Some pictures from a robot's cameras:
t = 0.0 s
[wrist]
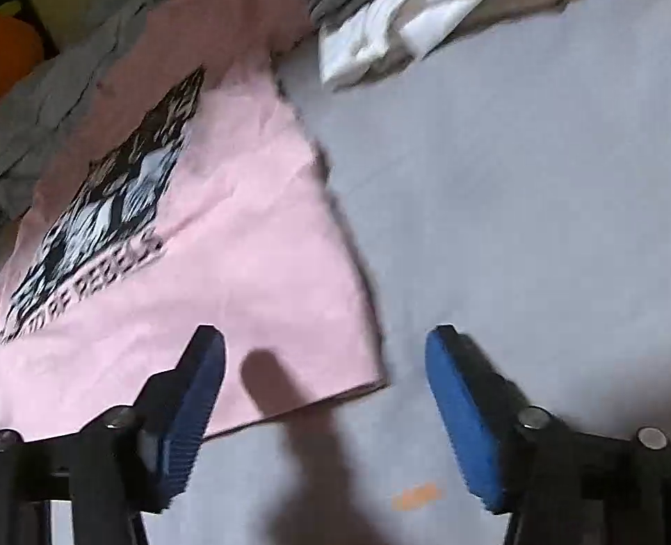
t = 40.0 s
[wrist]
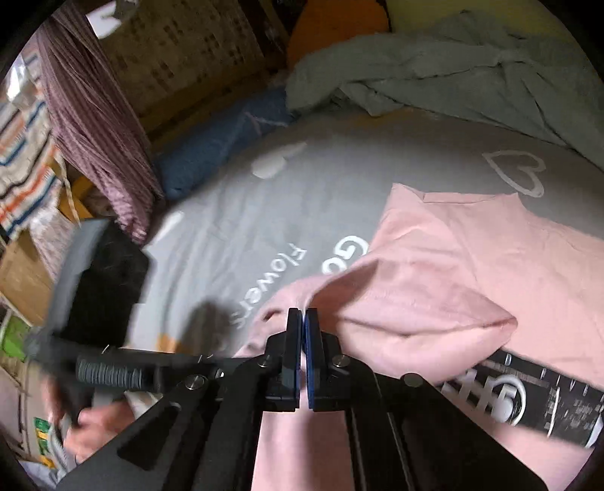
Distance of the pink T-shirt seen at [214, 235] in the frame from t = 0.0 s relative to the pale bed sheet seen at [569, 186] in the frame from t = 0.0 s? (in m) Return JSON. {"estimate_m": 0.159}
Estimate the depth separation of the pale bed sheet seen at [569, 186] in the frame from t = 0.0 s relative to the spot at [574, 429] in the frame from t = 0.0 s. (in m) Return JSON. {"estimate_m": 0.035}
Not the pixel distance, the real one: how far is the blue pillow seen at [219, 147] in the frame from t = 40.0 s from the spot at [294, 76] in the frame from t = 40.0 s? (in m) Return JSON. {"estimate_m": 0.320}
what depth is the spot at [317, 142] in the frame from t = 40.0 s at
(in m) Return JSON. {"estimate_m": 0.406}
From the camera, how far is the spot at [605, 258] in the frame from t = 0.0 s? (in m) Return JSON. {"estimate_m": 0.104}
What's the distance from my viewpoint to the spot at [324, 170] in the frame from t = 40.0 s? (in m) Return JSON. {"estimate_m": 0.322}
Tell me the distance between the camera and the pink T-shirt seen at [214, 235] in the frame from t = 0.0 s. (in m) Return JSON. {"estimate_m": 0.204}
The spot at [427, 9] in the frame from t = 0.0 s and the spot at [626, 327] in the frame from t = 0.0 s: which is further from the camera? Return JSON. {"estimate": "spot at [427, 9] in the frame from t = 0.0 s"}
